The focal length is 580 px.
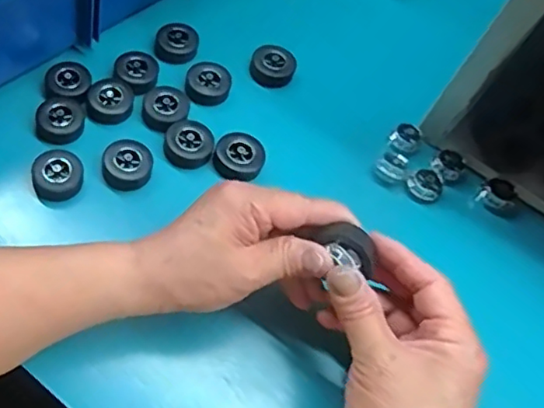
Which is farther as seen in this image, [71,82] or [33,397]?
[33,397]

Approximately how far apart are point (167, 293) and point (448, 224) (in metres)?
0.26

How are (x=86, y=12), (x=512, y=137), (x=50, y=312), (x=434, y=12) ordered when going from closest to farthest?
(x=50, y=312)
(x=86, y=12)
(x=512, y=137)
(x=434, y=12)

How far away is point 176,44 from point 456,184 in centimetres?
25.2

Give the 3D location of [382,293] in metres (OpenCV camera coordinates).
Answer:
(0.062, 0.052, 0.390)

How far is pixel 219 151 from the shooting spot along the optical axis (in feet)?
1.48

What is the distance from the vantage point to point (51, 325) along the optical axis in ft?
1.08

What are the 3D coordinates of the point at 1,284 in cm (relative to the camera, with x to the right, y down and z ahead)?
(-15.1, 4.6, 30.9)

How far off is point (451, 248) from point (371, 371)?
204 millimetres

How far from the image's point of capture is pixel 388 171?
48.4cm

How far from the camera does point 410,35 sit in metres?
0.59

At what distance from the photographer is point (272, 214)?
351 mm

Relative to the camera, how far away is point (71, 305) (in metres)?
0.33

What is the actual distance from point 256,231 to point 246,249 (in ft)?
0.05

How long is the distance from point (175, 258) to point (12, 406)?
29.4 cm

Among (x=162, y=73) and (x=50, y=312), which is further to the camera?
(x=162, y=73)

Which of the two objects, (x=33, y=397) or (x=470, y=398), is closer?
(x=470, y=398)

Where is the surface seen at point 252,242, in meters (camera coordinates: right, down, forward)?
(-0.014, 0.021, 0.350)

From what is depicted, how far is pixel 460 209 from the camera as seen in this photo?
1.668 feet

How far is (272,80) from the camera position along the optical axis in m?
0.51

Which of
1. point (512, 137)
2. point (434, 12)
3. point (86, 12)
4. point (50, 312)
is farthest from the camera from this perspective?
point (434, 12)

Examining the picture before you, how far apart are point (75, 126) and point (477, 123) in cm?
31.0

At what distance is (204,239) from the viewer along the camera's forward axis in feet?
1.11
